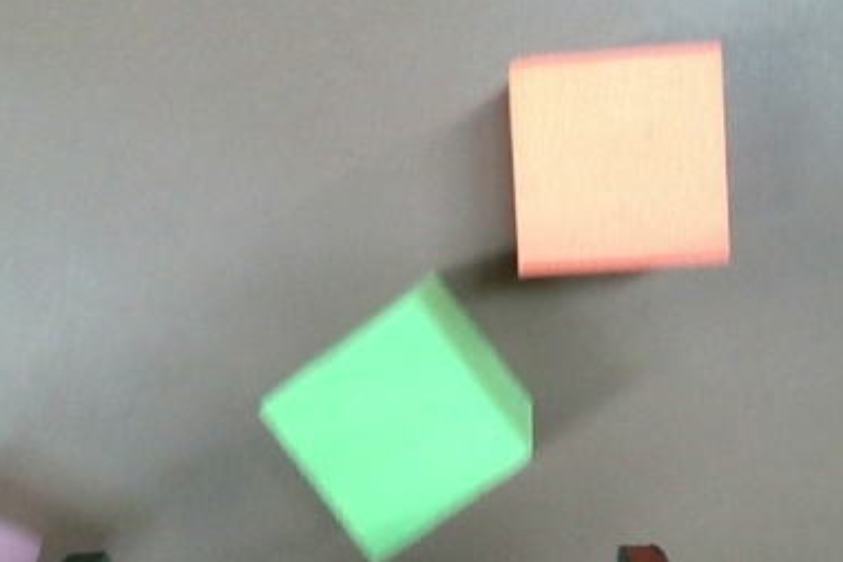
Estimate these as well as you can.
In a left-right flipped copy of this picture, which side would the orange block at (620, 129) be on relative to the green block at (408, 421), left or right?
=> left
If the orange block at (620, 129) were pushed directly toward the centre of the photo, which way would it move in the image, left or right?
=> left
Scanning the photo bottom row first and moving up, which gets encountered earlier, the orange block at (620, 129) or the green block at (408, 421)?
=> the green block
Using top-left origin pixel coordinates, which of the orange block at (620, 129) or the green block at (408, 421) has the maximum vertical coordinate?
=> the green block
